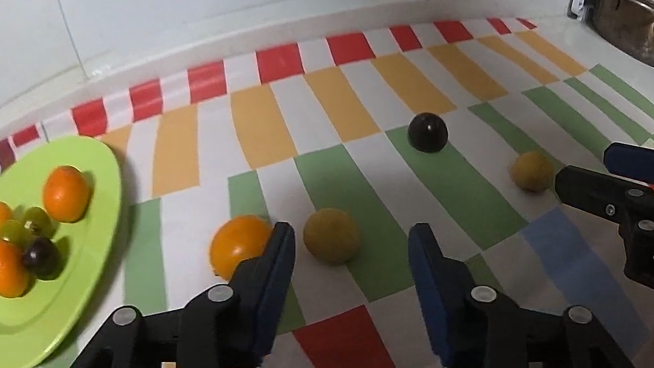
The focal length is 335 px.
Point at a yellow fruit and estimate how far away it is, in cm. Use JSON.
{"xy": [330, 235], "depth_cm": 15.9}
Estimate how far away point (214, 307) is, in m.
0.070
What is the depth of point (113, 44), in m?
0.257
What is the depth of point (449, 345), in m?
0.065
